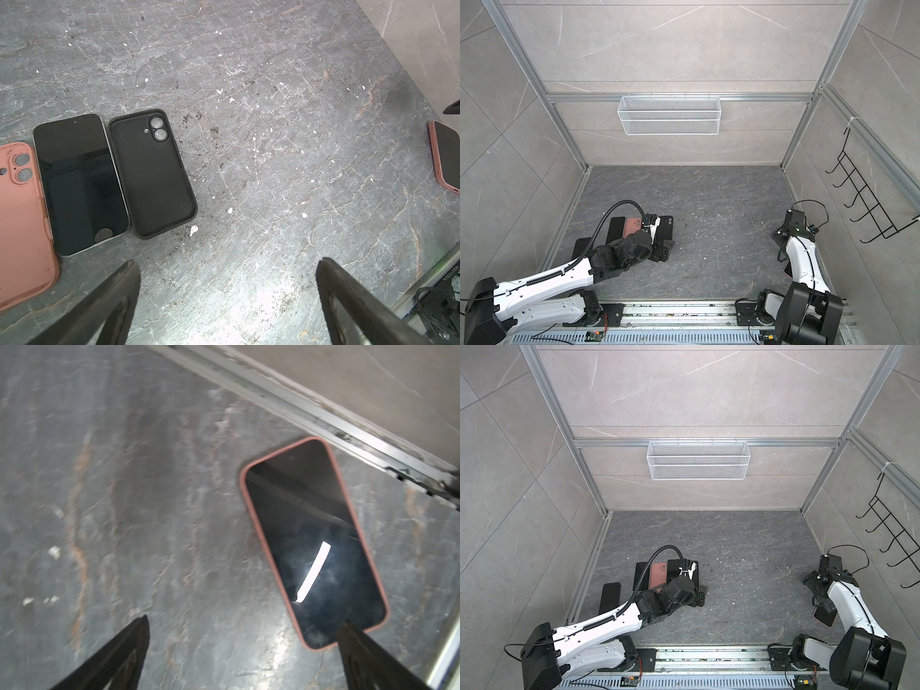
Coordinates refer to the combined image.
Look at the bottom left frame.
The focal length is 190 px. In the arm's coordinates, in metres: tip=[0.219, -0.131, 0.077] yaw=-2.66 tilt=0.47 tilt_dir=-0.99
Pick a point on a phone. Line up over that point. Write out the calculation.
Phone: pixel (310, 539)
Going straight down, the gripper lands at: (245, 581)
Gap right in the image ≈ 0.052 m
Gap up in the image ≈ 0.035 m
Image right, in the arm's axes = (cos(yaw), sin(yaw)) = (cos(-2.66), sin(-2.66)) = (-0.886, -0.463)
Image up, in the arm's axes = (-sin(yaw), cos(yaw)) = (0.463, -0.886)
Move = gap right · image right + gap up · image up = 0.052 · (-0.886, -0.463) + 0.035 · (0.463, -0.886) = (-0.030, -0.055) m
Goal = tip + move = (0.219, -0.131) + (-0.030, -0.055) = (0.189, -0.186) m
Length of the move = √((-0.030)² + (-0.055)²) = 0.063 m
Already lined up (within 0.02 m)? 0.063 ≥ 0.02, so no
